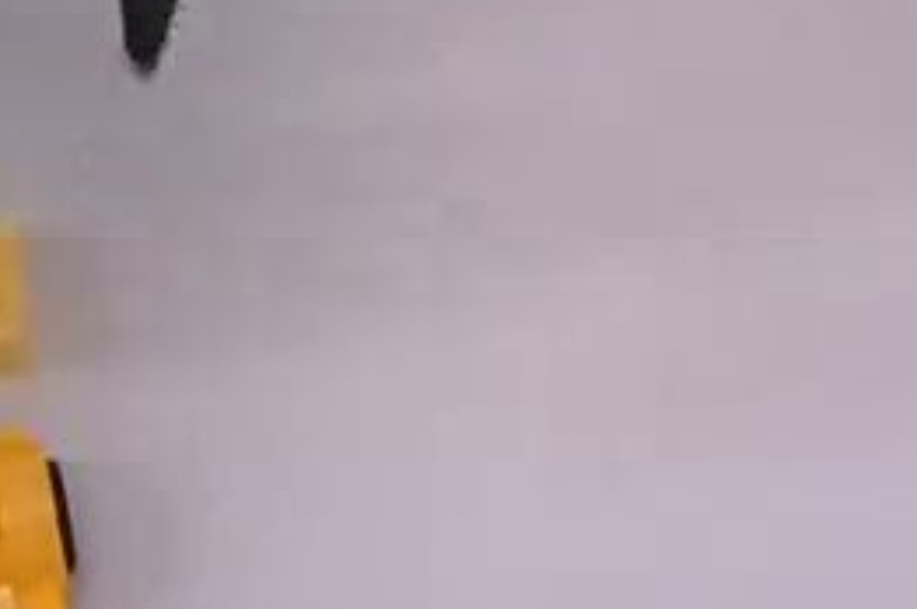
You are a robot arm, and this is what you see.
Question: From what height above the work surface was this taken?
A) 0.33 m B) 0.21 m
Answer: A

